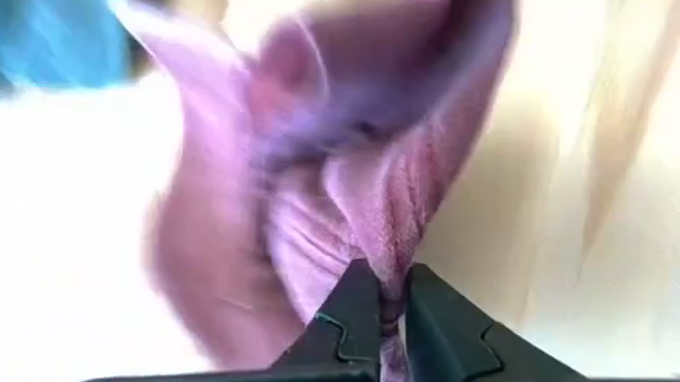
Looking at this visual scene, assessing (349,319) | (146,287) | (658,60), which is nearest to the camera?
(349,319)

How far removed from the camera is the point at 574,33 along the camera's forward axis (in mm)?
191

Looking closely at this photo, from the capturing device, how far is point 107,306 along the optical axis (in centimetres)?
31.6

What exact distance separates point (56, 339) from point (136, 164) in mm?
154

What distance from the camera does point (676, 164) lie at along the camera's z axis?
17.2cm

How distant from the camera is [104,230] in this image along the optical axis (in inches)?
12.60

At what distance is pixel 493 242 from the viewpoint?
203 mm

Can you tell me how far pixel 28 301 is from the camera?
1.162 feet

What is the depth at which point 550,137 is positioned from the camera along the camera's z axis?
19.3 cm

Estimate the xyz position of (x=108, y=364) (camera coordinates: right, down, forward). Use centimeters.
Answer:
(-16.0, 12.1, 31.3)

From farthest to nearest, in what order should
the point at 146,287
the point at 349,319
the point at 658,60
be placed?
the point at 146,287 > the point at 658,60 > the point at 349,319

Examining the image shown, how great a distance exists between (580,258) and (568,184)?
0.03m

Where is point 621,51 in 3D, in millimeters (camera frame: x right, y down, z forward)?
(117, -58, 182)

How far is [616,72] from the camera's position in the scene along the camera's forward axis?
0.18 meters

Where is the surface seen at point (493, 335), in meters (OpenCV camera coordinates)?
(0.024, 0.022, 0.067)

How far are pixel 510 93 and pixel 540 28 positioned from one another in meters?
0.03

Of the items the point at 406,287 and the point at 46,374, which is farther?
the point at 46,374

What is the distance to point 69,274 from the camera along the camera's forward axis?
334 mm

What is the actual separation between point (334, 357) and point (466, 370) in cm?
1.8

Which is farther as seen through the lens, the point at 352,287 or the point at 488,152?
the point at 488,152

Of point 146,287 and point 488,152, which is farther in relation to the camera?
point 146,287

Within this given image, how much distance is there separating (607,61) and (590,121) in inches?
1.00

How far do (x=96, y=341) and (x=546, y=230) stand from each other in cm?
30.6
